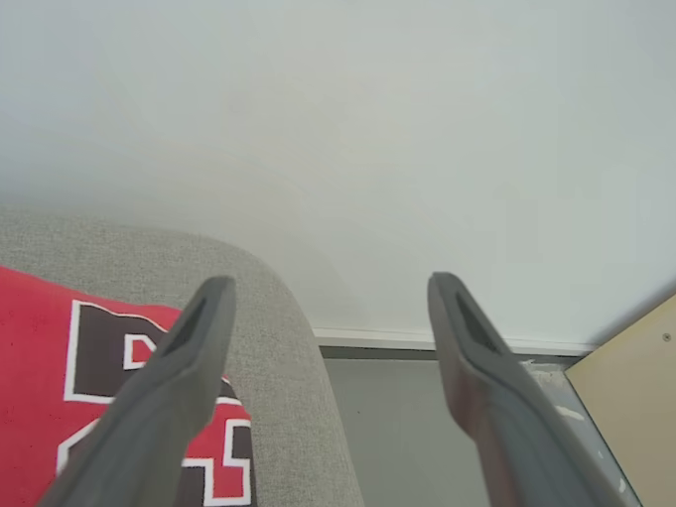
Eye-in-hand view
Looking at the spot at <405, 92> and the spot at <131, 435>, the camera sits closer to the spot at <131, 435>.
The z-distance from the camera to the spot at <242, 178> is 43.9 centimeters.
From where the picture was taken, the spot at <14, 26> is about 32.4 centimeters away.
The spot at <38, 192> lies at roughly 40.8 centimeters from the camera.
